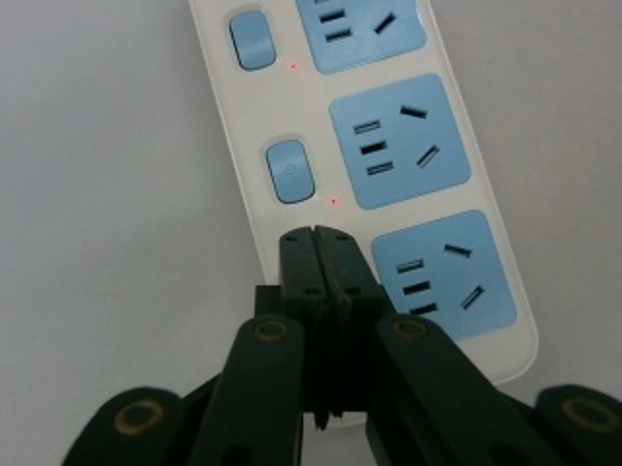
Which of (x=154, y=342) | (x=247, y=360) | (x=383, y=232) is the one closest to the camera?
(x=247, y=360)

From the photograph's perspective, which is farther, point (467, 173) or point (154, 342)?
point (154, 342)

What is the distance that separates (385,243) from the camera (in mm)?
122

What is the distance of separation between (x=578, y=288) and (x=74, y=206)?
18.1 cm

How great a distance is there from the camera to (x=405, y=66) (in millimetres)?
127

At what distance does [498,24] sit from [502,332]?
0.11 metres

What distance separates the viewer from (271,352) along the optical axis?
0.213ft

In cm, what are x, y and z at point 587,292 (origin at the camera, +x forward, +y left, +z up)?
(15.3, -9.6, -2.1)

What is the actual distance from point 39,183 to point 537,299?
0.18 metres

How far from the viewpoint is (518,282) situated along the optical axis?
0.404 ft

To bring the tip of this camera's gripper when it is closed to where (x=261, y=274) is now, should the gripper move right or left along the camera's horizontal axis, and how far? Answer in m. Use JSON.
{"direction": "left", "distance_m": 0.019}

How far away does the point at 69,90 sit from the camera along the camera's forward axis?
15.1 cm

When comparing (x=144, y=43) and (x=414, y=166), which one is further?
(x=144, y=43)

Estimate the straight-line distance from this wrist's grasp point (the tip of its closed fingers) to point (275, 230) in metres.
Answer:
0.02

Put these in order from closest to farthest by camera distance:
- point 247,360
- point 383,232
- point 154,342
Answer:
point 247,360
point 383,232
point 154,342

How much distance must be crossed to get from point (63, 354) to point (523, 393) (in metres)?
0.16

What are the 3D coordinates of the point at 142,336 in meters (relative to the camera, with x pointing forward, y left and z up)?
(0.145, 0.060, -0.037)

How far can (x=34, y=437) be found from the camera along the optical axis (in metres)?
0.14

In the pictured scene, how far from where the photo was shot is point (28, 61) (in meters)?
0.15

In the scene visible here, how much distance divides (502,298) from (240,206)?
88 millimetres

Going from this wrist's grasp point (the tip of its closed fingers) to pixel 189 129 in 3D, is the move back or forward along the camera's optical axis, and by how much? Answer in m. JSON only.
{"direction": "forward", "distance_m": 0.038}

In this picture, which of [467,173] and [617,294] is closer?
[467,173]

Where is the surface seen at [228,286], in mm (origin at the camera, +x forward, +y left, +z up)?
(148, 29, -19)

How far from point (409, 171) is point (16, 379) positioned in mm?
151

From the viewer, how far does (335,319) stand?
76mm

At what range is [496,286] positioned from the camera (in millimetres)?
123

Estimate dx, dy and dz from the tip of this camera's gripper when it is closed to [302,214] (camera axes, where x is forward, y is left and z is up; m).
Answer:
(0.009, 0.004, 0.013)
